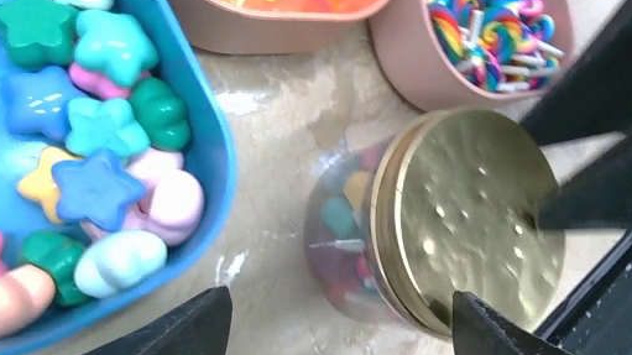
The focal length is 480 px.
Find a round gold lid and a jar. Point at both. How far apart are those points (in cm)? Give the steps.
Round gold lid: at (473, 176), depth ≈ 16.5 cm
Jar: at (421, 215), depth ≈ 15.1 cm
Difference across the image ≈ 2.4 cm
Depth difference = 16.5 - 15.1 = 1.4 cm
Distance = √(difference across the image² + depth difference²) = √(2.4² + 1.4²) = 2.8 cm
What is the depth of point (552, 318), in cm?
28.5
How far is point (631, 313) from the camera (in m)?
0.321
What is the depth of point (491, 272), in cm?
16.5
